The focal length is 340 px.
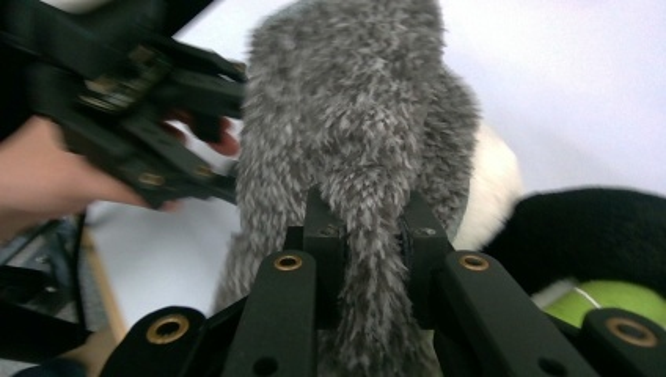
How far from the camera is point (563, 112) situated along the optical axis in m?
0.228

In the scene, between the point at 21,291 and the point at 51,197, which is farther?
the point at 21,291

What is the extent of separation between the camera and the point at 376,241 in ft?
0.263

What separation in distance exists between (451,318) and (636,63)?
0.861ft

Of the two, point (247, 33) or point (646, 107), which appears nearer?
point (646, 107)

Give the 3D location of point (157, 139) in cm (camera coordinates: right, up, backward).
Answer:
(-8.2, 2.3, -16.0)

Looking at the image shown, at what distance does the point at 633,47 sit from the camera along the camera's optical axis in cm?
23.0

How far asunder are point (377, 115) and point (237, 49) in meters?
0.314

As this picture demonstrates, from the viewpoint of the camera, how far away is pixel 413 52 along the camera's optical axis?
99 mm

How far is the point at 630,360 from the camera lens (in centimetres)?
4.9

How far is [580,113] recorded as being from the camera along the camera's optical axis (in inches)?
8.82

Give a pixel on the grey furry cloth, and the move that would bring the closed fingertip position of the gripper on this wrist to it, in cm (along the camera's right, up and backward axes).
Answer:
(354, 157), offset (-0.3, 1.5, 2.1)

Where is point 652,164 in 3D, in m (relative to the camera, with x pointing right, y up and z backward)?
(0.189, 0.014, -0.200)

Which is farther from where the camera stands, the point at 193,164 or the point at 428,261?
the point at 193,164

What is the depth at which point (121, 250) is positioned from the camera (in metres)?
0.303

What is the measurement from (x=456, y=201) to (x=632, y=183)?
0.549 feet

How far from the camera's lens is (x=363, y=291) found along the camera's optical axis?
7.8cm

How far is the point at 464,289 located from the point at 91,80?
171 millimetres
